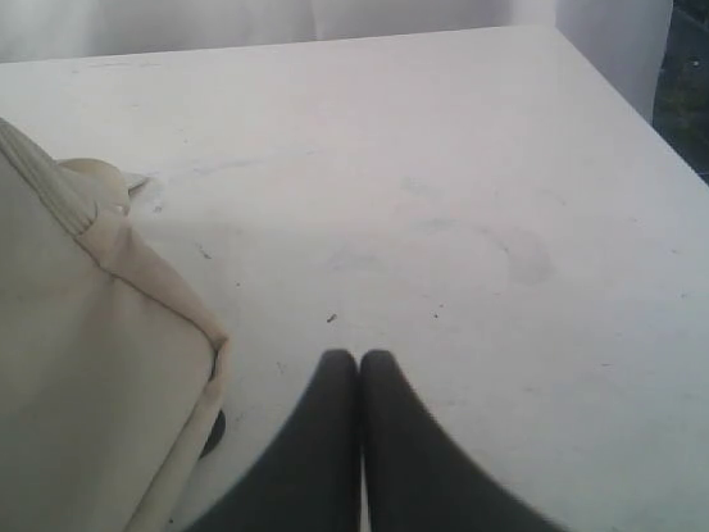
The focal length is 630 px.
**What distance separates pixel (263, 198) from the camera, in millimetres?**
465 mm

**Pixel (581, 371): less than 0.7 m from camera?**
Yes

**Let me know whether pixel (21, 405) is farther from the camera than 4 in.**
Yes

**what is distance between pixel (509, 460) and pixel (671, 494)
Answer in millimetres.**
68 mm

